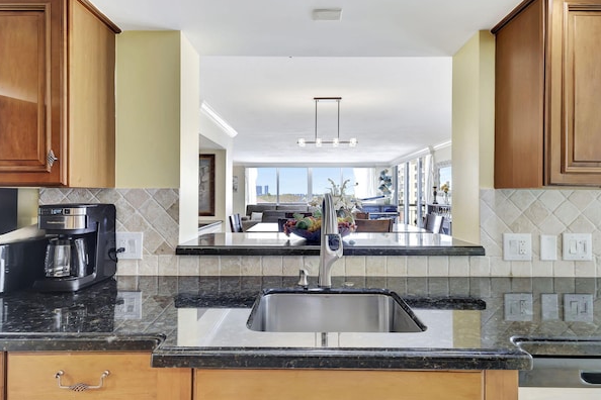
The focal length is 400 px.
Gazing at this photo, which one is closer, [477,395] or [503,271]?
[477,395]

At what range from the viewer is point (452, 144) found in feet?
6.95

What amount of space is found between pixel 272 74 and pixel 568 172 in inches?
103

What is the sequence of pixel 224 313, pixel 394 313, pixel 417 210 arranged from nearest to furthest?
pixel 224 313 < pixel 394 313 < pixel 417 210

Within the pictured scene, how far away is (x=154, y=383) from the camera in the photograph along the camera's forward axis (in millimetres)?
1054

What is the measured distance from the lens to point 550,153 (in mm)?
1427

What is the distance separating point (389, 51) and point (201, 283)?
1.44m

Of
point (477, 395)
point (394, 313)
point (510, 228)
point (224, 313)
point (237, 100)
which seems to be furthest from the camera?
point (237, 100)

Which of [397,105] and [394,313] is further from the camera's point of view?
[397,105]

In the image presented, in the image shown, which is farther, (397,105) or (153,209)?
(397,105)

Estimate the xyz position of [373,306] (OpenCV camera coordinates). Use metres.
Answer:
(0.28, 0.41, 1.55)

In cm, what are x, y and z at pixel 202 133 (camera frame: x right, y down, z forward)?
(-119, -81, 488)

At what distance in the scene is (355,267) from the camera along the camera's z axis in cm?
178

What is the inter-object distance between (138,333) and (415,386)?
28.4 inches

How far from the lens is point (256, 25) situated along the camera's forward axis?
5.70 ft

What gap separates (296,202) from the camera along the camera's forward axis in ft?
43.3

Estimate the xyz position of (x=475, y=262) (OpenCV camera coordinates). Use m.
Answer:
(0.78, 0.28, 1.78)

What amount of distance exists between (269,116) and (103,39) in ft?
12.4

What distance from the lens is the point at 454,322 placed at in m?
1.16

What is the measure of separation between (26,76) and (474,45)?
186 cm

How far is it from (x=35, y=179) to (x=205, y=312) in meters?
0.80

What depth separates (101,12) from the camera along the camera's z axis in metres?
1.63

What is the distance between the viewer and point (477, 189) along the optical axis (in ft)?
5.89
